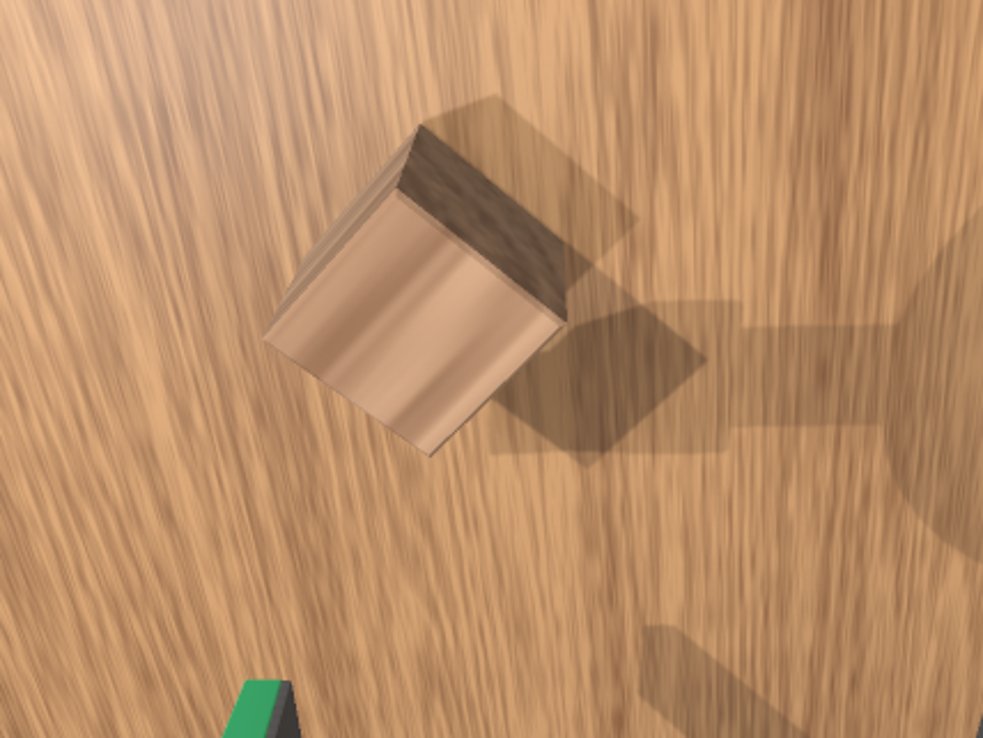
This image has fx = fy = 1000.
Straight-line distance, gripper fingertips to the block at pixel (423,295)? Use cm. Roughly is fine.
=> 6
